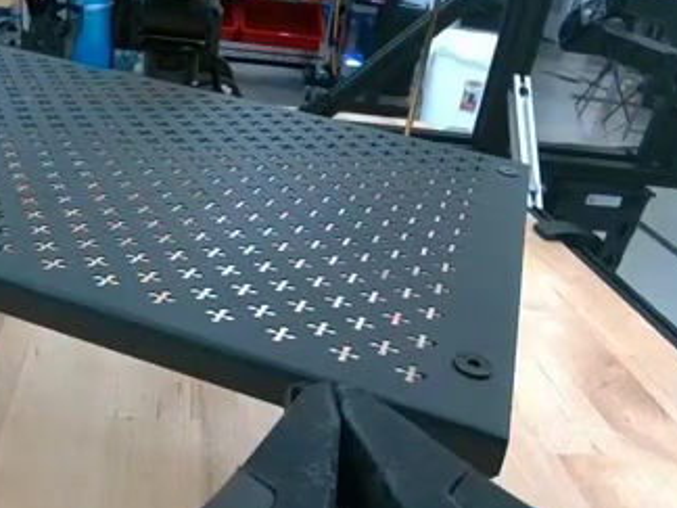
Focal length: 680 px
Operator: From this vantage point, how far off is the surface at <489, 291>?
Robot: 0.188 m
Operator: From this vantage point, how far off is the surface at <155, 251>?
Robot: 0.178 m
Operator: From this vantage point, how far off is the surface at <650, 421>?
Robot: 0.401 m
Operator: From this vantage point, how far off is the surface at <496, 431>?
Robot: 0.136 m
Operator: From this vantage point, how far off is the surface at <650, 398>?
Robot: 0.426 m
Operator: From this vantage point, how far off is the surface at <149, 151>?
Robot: 0.245 m
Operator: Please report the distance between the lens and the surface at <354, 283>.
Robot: 0.178 m
